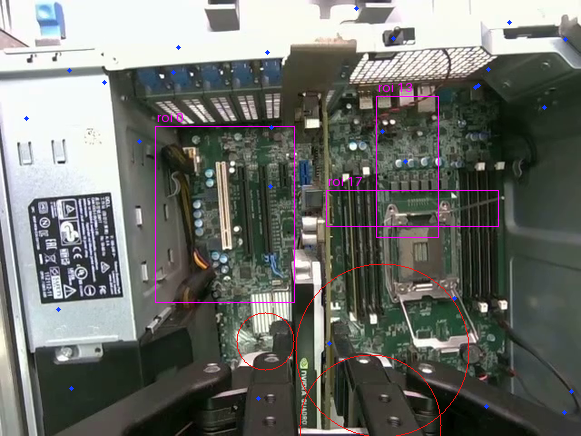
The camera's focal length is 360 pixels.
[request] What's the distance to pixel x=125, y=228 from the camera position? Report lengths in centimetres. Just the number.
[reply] 22.0
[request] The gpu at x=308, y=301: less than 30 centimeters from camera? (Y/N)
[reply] Y
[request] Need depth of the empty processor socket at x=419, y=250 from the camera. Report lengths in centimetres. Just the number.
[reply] 37.3
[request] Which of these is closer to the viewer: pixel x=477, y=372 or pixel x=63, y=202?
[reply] pixel x=63, y=202
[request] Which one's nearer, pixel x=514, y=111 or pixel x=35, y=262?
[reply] pixel x=35, y=262
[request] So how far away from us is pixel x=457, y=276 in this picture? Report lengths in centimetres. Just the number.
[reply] 37.6
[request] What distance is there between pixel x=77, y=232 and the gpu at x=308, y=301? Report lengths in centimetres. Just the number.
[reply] 16.2
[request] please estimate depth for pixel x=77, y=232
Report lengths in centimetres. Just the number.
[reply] 21.5
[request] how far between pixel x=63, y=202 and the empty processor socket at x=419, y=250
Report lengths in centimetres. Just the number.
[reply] 31.8
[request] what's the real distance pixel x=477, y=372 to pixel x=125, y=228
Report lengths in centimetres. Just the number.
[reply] 38.1
